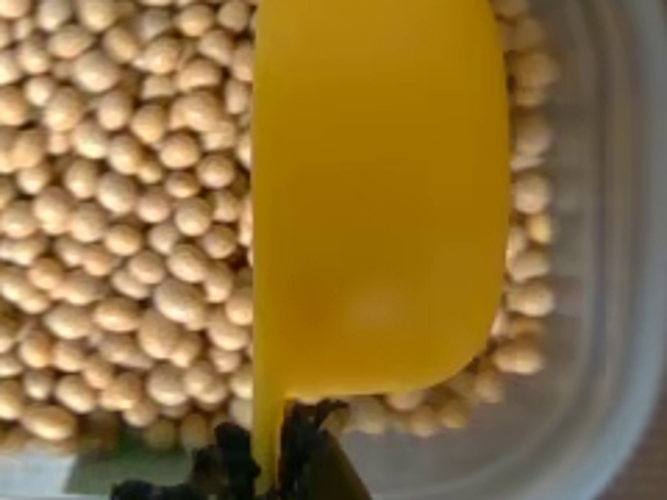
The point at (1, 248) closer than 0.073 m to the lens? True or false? False.
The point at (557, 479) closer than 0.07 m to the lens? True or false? False.
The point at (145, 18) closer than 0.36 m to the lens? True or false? True.
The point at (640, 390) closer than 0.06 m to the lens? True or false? False.
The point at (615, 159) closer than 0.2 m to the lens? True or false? True.
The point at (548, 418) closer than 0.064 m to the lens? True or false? False.
